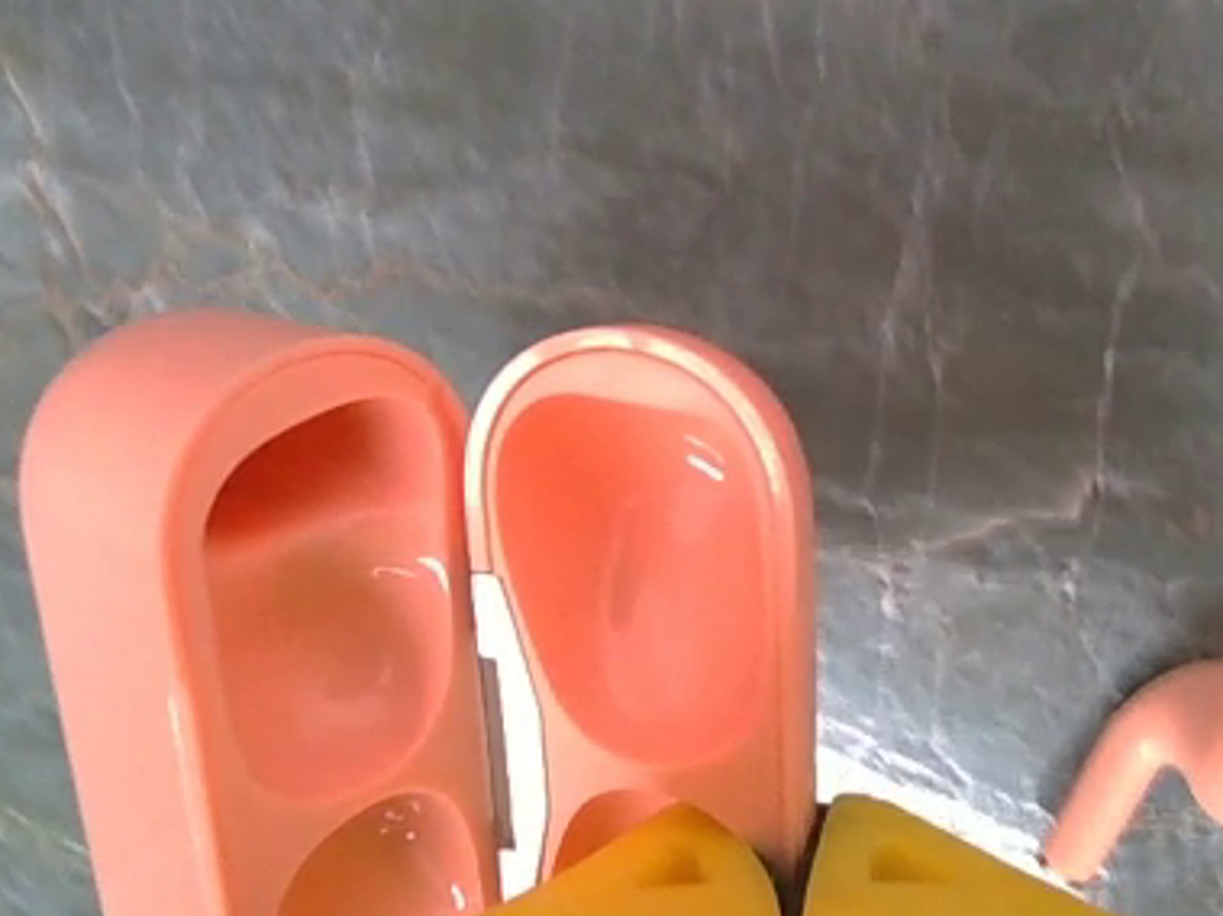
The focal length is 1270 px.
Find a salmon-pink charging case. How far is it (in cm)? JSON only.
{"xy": [266, 514], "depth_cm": 7.6}
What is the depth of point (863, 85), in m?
0.120
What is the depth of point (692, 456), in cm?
7.7
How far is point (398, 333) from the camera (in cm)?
13.4
